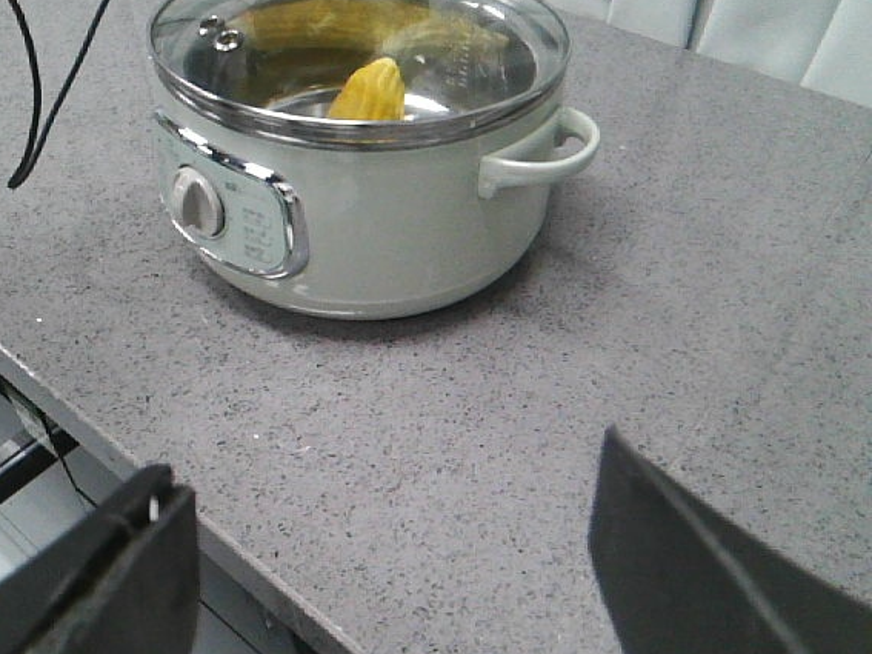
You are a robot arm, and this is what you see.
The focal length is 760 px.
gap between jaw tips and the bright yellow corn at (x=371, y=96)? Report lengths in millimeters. It's 407 mm.
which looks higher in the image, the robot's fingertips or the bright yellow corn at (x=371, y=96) In the image, the bright yellow corn at (x=371, y=96) appears higher than the robot's fingertips.
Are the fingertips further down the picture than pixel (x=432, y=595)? No.
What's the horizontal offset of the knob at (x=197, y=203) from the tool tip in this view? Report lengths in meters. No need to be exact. Approximately 0.10 m left.
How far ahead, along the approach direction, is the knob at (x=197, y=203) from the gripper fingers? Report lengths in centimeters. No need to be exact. About 30 cm, forward only.
